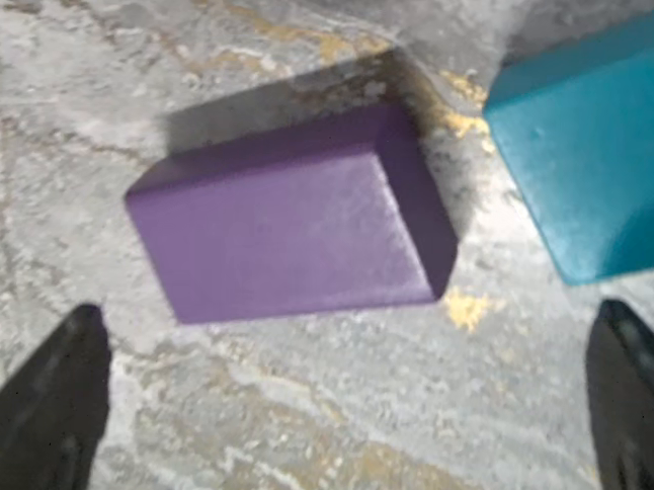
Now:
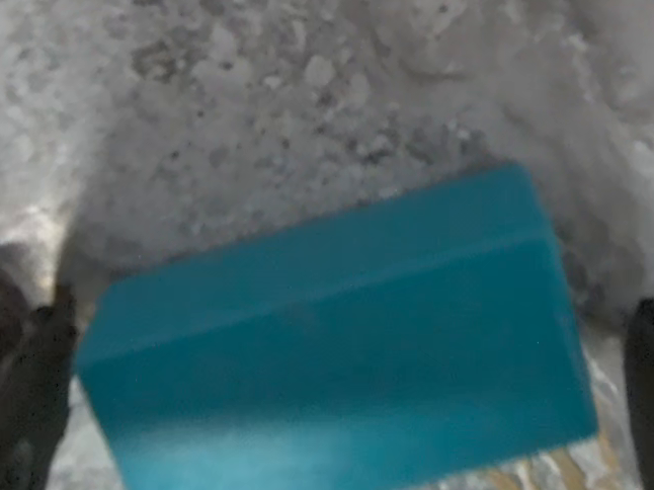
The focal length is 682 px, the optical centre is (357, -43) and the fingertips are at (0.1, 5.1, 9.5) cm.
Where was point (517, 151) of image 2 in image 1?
out of view
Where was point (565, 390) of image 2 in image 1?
out of view
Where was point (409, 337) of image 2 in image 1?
out of view
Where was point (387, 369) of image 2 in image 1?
out of view
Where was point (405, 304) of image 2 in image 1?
out of view
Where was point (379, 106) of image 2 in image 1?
out of view
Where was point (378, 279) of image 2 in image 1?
out of view
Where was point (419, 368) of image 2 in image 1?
out of view
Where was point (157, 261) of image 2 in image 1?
[539, 49]
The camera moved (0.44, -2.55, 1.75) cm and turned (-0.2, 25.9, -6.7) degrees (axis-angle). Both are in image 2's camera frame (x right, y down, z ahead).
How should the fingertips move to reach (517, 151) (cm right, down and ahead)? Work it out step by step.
Match in image 1: out of view, so can't triangulate
Depth by eye ≈ 9.3 cm
Right of the camera ≈ 2.2 cm
Down from the camera ≈ 2.5 cm
From the fingertips = (right, down, depth) - fingertips = (2.2, 2.5, 9.3) - (0.1, 5.1, 9.5) = (2.1, -2.6, -0.2) cm
Between the fingers? no
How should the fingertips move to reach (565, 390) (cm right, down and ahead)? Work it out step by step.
Match in image 1: out of view, so can't triangulate
Depth by eye ≈ 8.4 cm
Right of the camera ≈ 2.6 cm
Down from the camera ≈ 5.0 cm
From the fingertips = (right, down, depth) - fingertips = (2.6, 5.0, 8.4) - (0.1, 5.1, 9.5) = (2.5, -0.1, -1.1) cm
Between the fingers? maybe
